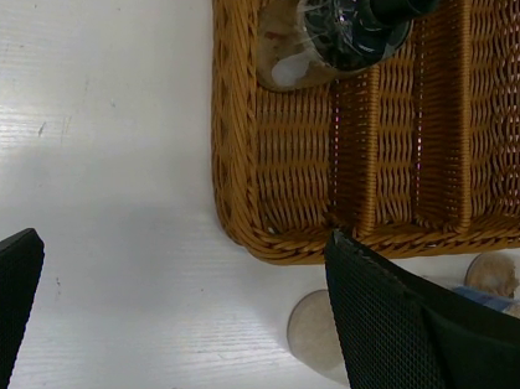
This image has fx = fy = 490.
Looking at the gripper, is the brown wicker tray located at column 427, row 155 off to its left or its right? right
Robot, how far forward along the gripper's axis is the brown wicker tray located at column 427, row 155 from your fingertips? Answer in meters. 0.190
